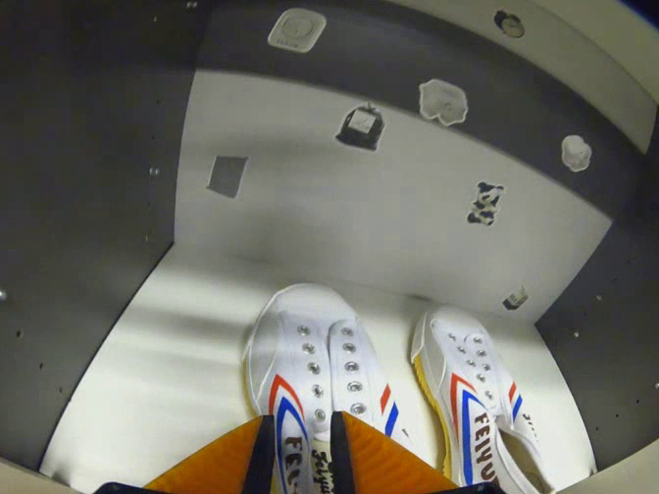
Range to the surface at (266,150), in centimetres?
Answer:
26.3 cm.
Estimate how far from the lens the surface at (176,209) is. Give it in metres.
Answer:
0.294 m.
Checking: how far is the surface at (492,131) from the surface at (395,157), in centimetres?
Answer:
10.2 cm.
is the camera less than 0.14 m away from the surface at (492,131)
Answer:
Nope.
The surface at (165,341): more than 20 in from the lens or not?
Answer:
Nope.
